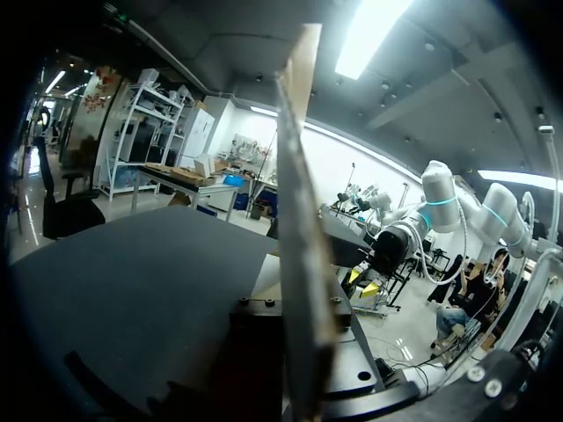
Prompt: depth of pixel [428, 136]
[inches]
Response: I'd say 126.4 in.

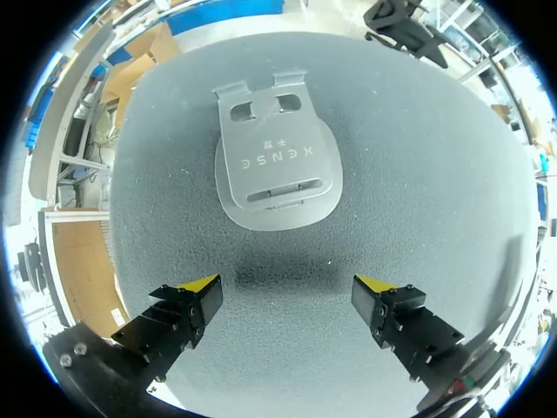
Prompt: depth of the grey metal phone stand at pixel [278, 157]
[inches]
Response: I'd say 3.9 in.

